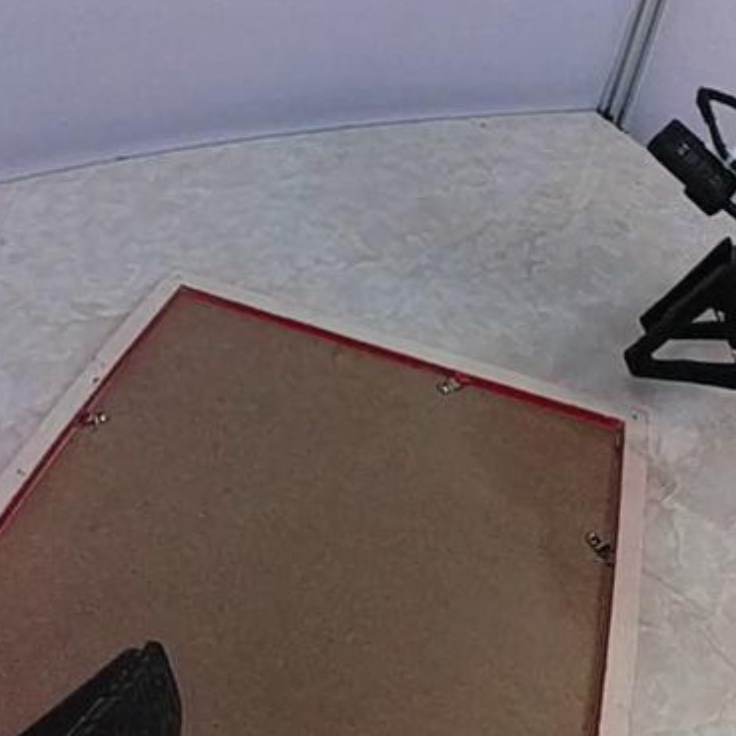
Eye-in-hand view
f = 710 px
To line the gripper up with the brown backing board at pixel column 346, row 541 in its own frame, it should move 0.056 meters to the left and 0.162 meters down.
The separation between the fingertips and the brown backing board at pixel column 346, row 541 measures 0.271 meters.
